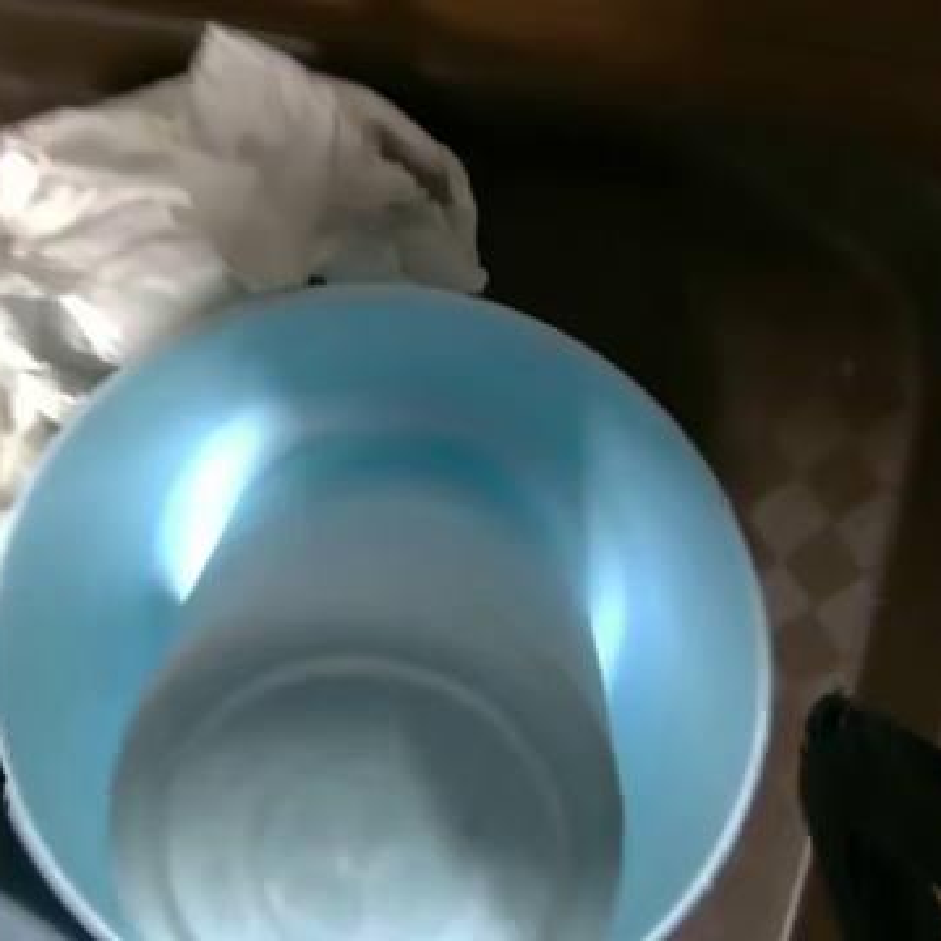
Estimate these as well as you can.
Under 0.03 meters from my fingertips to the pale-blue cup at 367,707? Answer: yes
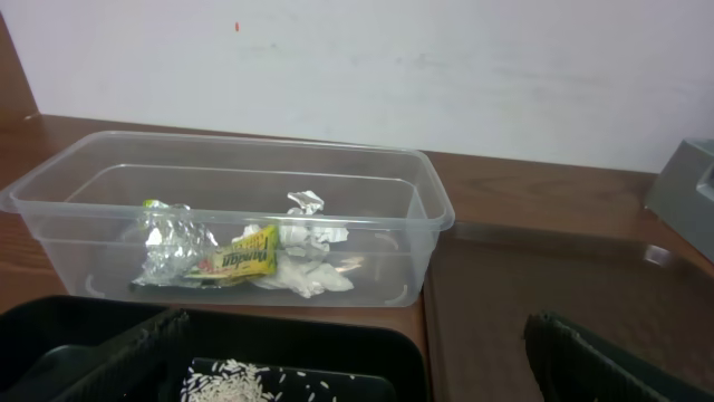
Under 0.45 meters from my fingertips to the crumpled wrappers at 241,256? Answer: yes
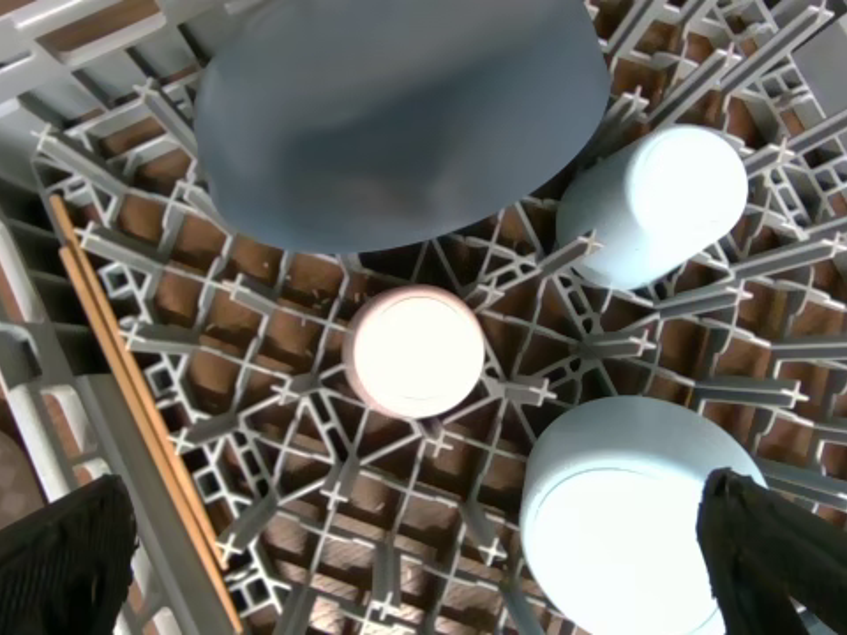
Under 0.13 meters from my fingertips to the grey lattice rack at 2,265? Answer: no
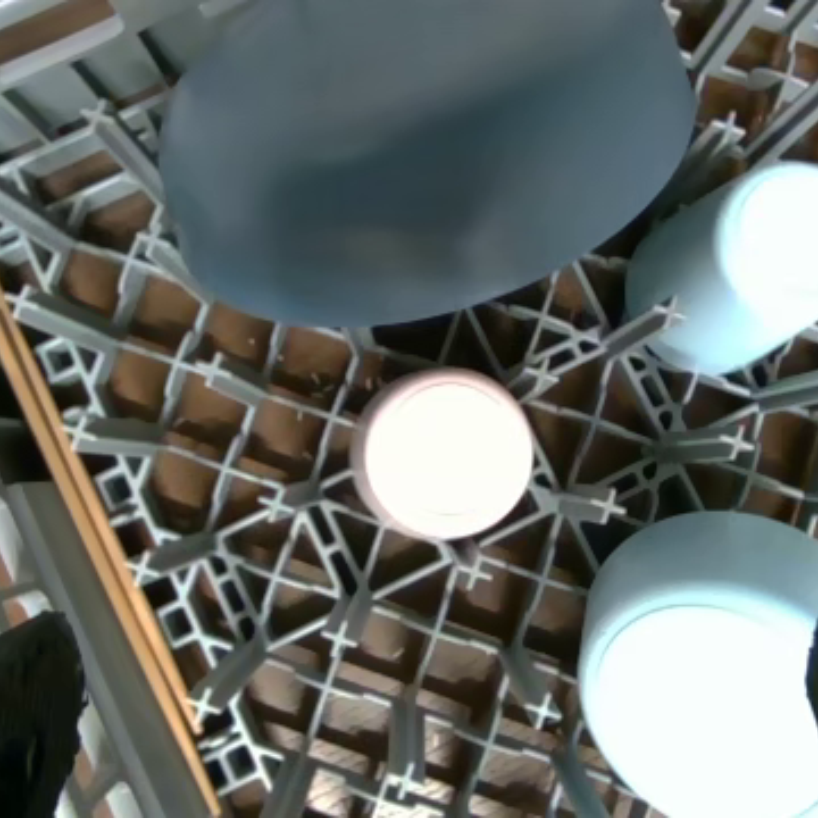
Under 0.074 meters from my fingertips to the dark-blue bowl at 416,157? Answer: no
